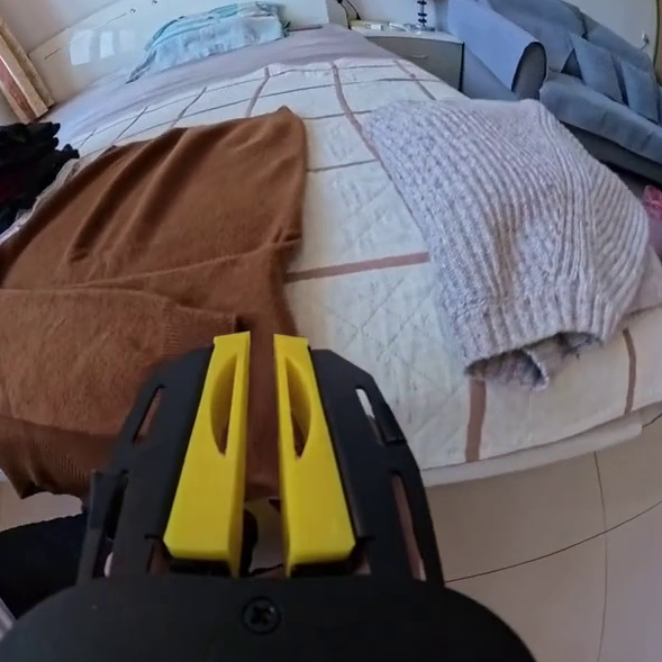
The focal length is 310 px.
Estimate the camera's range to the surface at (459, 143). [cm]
21.2 cm

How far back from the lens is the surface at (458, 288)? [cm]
18.6 cm

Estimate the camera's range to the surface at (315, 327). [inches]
8.8 in

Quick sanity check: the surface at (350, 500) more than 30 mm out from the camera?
yes

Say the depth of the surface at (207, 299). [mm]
226 mm

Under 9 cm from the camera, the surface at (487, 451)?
no

